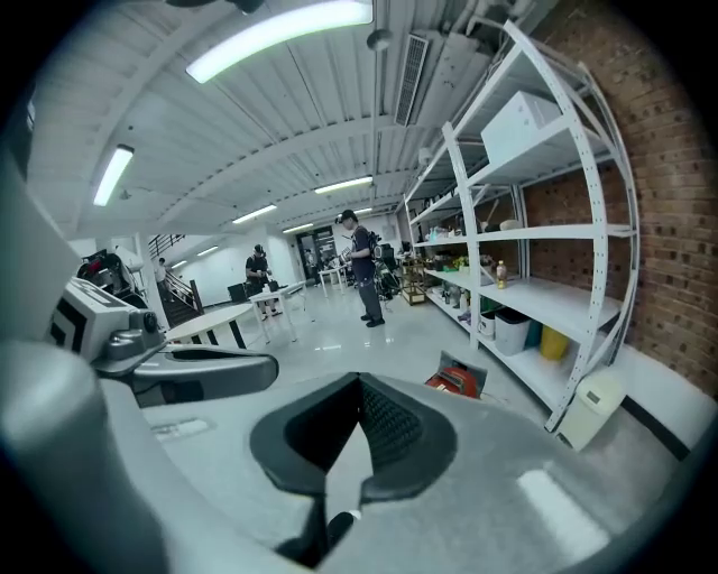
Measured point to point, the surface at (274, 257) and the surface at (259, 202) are 185cm apart.
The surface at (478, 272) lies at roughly 117cm from the camera.
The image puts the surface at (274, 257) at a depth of 499cm.
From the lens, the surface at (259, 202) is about 355cm away.
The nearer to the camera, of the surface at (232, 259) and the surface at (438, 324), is the surface at (438, 324).
